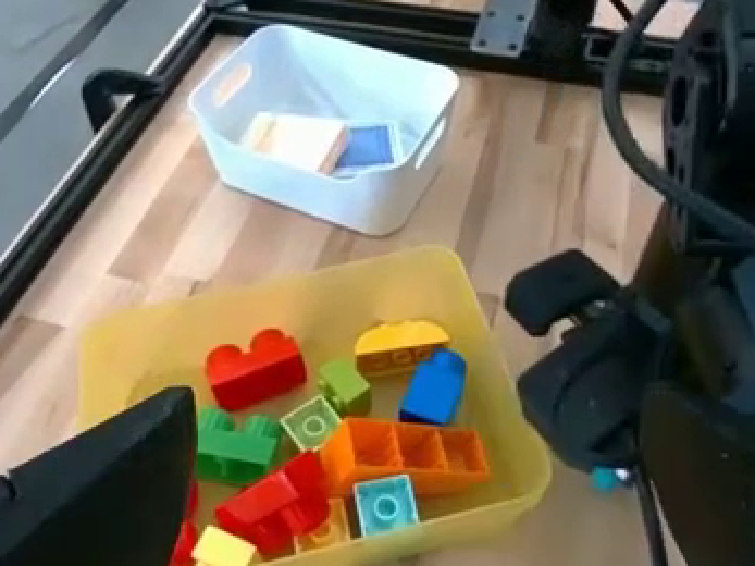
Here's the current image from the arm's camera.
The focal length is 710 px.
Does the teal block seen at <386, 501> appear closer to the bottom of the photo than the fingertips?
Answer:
yes
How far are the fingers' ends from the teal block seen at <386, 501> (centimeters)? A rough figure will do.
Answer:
30
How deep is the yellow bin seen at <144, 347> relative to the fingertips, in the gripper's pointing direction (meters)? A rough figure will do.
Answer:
0.34
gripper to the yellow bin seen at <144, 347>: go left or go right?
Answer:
left
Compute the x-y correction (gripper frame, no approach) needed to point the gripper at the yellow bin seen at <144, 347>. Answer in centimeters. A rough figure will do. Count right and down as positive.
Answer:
-16, 15
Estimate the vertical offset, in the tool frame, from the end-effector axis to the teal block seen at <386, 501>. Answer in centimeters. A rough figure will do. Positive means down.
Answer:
19
